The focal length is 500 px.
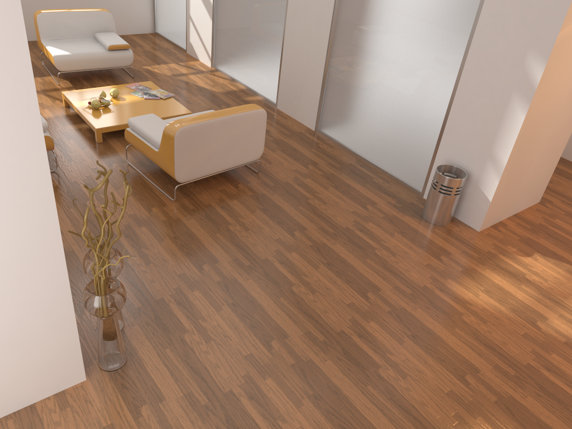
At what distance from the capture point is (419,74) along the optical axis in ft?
13.8

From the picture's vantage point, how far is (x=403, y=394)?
2.69 m

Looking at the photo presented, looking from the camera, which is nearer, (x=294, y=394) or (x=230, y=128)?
(x=294, y=394)

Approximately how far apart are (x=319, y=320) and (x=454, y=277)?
114cm

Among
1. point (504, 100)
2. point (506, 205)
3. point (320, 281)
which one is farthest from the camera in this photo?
point (506, 205)

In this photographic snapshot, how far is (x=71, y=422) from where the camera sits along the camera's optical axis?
235 centimetres

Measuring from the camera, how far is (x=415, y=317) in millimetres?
3205

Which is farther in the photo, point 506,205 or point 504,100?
point 506,205

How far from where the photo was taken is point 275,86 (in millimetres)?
5866

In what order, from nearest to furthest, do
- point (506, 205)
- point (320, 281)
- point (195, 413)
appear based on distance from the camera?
point (195, 413), point (320, 281), point (506, 205)

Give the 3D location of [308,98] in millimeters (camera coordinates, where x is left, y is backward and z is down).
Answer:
(-241, -5417, -1274)

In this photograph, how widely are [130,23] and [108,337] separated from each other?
6.51 meters

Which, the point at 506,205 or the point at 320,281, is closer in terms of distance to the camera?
the point at 320,281

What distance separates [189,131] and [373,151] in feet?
6.42

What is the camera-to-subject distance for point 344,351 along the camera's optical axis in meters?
2.90

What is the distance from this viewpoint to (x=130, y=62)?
19.8 ft

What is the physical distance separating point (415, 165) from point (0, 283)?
11.5 feet

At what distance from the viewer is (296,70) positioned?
17.9 feet

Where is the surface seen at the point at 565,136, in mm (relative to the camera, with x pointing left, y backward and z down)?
(-2389, -4242, -667)

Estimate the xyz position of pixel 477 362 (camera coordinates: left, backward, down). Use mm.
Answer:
(-1135, -2939, 880)

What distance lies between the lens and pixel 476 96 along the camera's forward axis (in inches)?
151

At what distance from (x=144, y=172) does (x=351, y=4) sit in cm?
245

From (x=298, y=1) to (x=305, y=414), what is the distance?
163 inches
